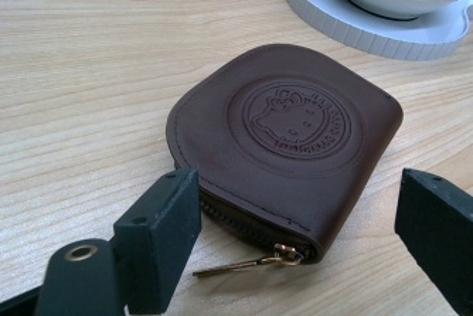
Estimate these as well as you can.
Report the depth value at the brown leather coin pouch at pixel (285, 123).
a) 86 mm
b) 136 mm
b)
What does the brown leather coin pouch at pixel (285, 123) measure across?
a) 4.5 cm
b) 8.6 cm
b)
